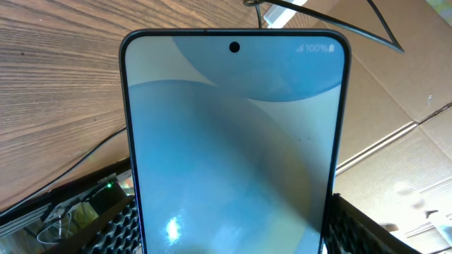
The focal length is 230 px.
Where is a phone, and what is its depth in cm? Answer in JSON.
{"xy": [234, 92], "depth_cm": 7.6}
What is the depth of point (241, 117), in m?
0.078
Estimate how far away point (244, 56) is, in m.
0.072
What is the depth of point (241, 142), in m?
0.081
